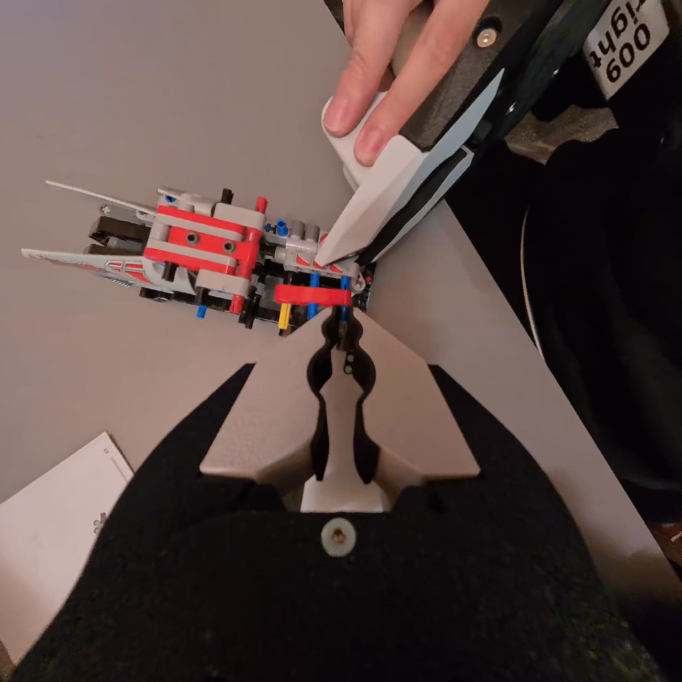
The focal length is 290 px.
Please report the distance between the lens and point x=397, y=437. Measure in millimetres. Leave out the unit. -> 72
If I'm looking through this camera, how far away is the grey table at x=147, y=111 (millimetres)? Leave out the unit. -> 231
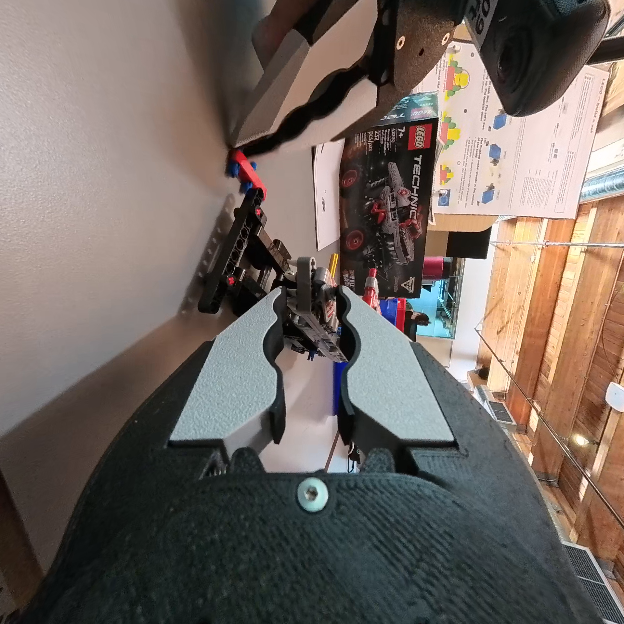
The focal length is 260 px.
Please report the distance between the lens and the set box at x=384, y=209. Measure in millimetres. Leave out the unit. -> 418
If I'm looking through this camera, how far away is point x=209, y=225 (millimetres)? Leave out the unit. -> 152
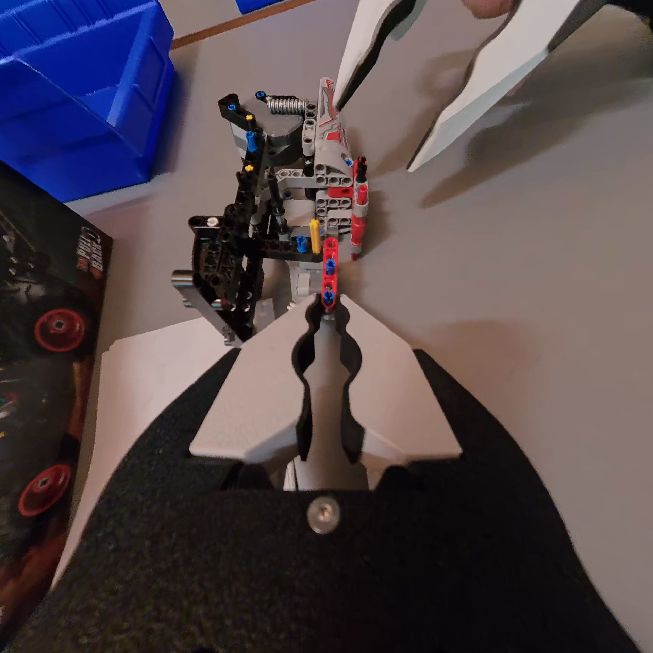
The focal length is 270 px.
Please report the distance between the lens and the dark Lego set box at x=42, y=318. Measure in millimetres. Leave out the unit. -> 175
If I'm looking through this camera, how far away is the model at x=248, y=246 (millimetres)? Leave out the unit. -> 141
